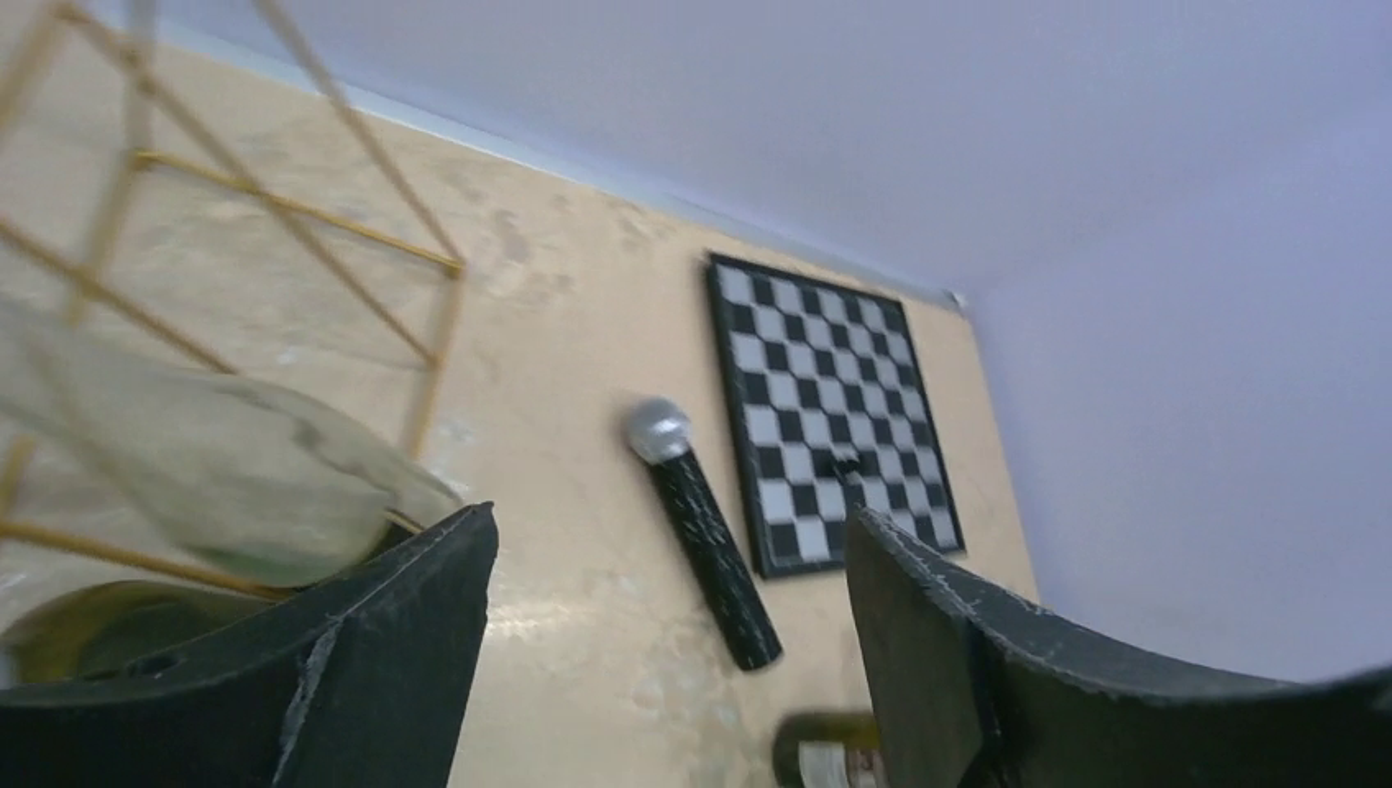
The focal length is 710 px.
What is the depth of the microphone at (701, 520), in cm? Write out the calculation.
Physical size: about 22.7 cm
Endpoints: (645, 403), (770, 662)
Size in the image = sqrt((770 - 645)^2 + (662 - 403)^2) = 288 px
Distance = focal length * physical size / size in the image = 710 * 22.7 / 288 = 56.0 cm
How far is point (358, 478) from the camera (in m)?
0.327
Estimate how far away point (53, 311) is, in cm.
37.5
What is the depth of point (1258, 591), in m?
0.746
